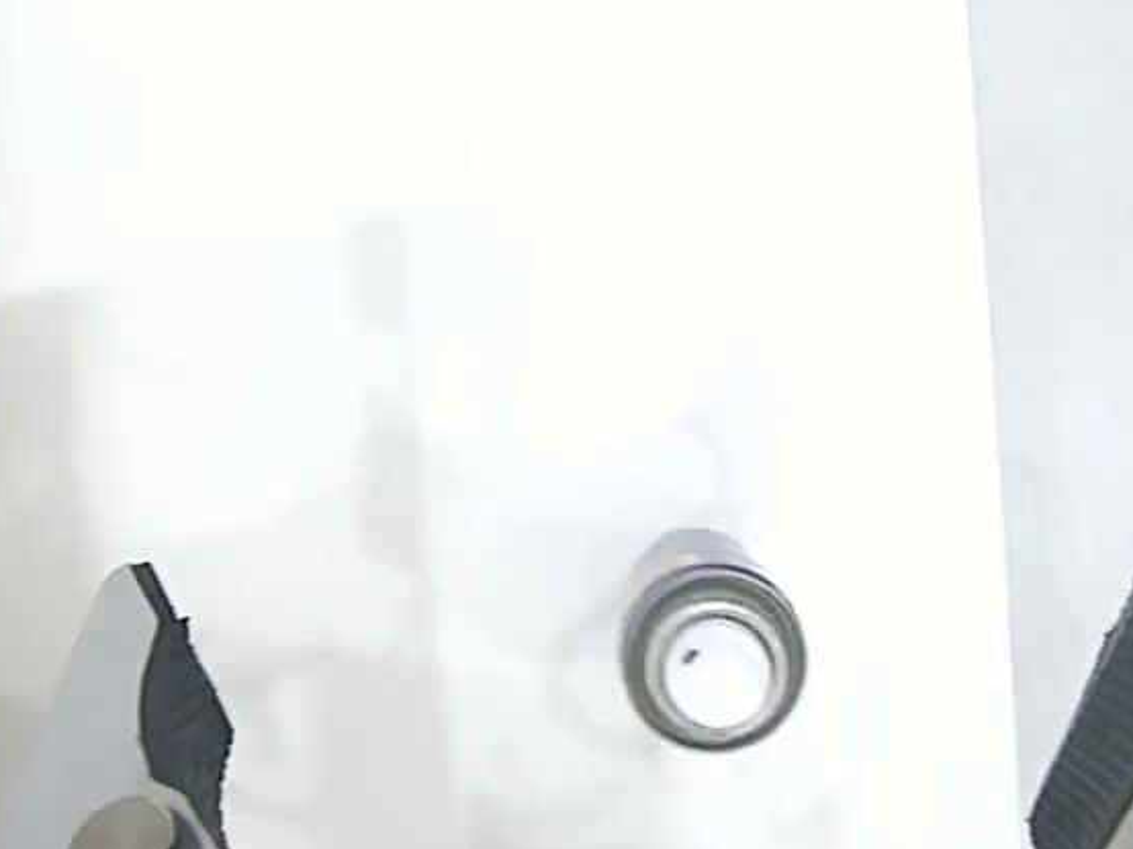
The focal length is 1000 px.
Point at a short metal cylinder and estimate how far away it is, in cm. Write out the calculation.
Pixel: (712, 649)
Opposite edges: (620, 640), (802, 640)
Size in the image = 802 - 620 = 182 px
Real size ≈ 4.0 cm
Distance from the camera = focal length × real size / size in the image = 1000 × 4.0 / 182 = 22.0 cm
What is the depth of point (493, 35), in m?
0.305
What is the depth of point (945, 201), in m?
0.314
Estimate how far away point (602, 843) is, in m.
0.323
